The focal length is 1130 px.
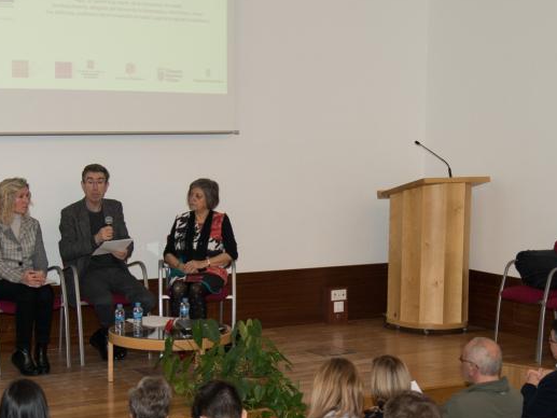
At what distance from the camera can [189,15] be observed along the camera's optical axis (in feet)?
26.4

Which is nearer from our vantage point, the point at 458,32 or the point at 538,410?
the point at 538,410

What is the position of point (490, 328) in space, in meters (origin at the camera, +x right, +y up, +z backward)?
(1.65, -0.92, -8.76)

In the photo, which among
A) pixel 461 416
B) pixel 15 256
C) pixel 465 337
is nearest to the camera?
pixel 461 416

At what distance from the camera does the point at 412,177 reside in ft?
30.4

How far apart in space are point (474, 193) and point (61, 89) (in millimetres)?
3323

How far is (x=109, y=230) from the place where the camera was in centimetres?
722

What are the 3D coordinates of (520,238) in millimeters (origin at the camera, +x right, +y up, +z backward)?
(1821, -223, -8513)

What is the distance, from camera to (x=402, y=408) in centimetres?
308

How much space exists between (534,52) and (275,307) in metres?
2.70

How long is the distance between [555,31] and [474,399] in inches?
176

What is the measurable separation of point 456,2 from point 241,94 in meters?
1.94

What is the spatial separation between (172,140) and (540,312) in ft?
9.50

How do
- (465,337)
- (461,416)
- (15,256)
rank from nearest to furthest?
(461,416)
(15,256)
(465,337)

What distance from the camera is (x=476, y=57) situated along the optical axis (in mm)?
8850

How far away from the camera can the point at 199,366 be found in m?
5.45

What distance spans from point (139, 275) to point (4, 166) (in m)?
1.21

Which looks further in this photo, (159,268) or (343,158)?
(343,158)

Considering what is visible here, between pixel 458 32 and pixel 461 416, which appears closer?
pixel 461 416

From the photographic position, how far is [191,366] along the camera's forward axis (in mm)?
5970

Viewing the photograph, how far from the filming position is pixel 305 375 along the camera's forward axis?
6.89m

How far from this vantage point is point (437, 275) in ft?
27.6

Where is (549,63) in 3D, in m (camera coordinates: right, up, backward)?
(1.96, 1.05, -8.26)
